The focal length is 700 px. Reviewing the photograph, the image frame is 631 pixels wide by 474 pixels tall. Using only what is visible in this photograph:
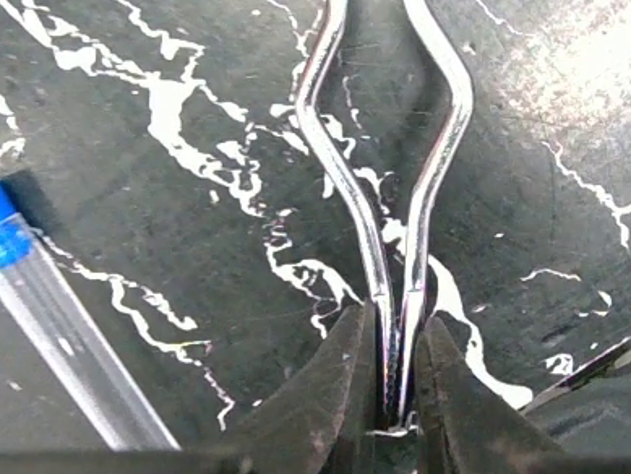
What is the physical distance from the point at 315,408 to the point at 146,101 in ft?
0.289

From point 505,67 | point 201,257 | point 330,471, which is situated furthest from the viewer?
point 201,257

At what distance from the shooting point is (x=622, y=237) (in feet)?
0.502

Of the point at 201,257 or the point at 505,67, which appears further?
the point at 201,257

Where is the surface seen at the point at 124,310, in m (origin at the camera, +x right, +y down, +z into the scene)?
(-0.044, 0.017, 0.172)

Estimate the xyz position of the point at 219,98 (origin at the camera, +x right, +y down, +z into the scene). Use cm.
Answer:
(-2.0, -3.0, 15.4)

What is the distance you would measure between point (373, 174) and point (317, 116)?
0.018 metres

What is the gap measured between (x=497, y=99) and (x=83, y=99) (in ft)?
0.290

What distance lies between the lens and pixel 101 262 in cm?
16.9

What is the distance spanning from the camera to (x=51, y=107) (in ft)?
0.520

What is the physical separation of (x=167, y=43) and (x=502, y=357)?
4.09 inches

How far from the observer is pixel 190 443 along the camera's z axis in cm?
18.2

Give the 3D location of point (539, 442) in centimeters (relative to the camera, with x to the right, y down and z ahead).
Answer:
(2.7, 2.4, 8.0)

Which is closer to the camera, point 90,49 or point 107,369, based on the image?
point 90,49

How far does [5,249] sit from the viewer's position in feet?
0.532

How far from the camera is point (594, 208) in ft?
0.498

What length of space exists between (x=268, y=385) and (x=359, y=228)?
0.047m

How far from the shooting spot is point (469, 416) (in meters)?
0.088

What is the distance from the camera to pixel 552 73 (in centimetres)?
14.4

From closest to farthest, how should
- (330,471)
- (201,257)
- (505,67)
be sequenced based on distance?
(330,471) → (505,67) → (201,257)

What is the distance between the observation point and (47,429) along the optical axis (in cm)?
18.4

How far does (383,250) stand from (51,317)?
78 millimetres

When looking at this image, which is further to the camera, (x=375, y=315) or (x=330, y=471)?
(x=375, y=315)
